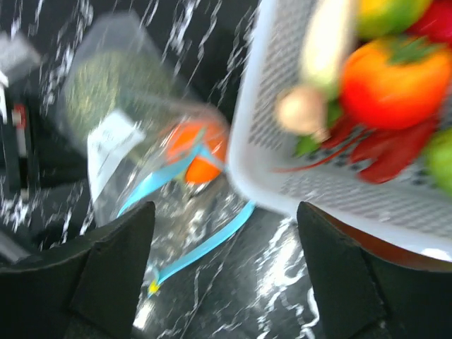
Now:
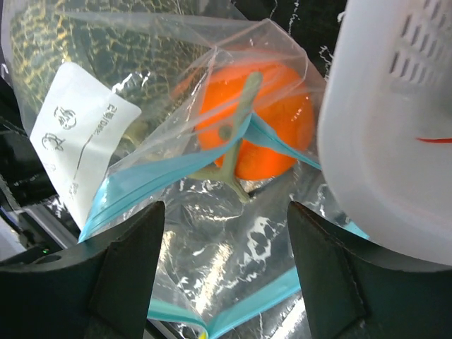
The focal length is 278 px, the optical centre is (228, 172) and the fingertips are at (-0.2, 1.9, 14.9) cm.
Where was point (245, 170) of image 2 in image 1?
[191, 177]
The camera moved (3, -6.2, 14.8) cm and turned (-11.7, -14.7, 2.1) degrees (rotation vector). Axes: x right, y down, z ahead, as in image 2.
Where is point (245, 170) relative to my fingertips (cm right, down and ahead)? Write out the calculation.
Same point in image 1: (191, 177)
Lens distortion: small
With the camera's turn undone = (191, 177) rotated by (11.7, 14.7, -2.1) degrees = (262, 119)
Shift in y = 119 - 170 = -51 px
Pixels from centre = 119 - 172 = -53 px
Depth = (focal length * move down - pixels from centre * move ahead) / shift = (278 * (-6.2) - (-53) * 14.8) / (-51) = (-1723.6 - (-784.4)) / (-51) = -939.2 / (-51) = 18.4 cm
Right of the camera = (x - centre x) * depth / focal length = (245 - 228) * 18.4 / 278 = 1.1 cm
Down from the camera = (y - centre y) * depth / focal length = (170 - 172) * 18.4 / 278 = -0.1 cm
Offset = (right, down, depth) - fingertips = (1.1, -0.1, 18.4) - (-0.2, 1.9, 14.9) = (1.3, -2.0, 3.5) cm
Would the fingertips close on that exact spot? no
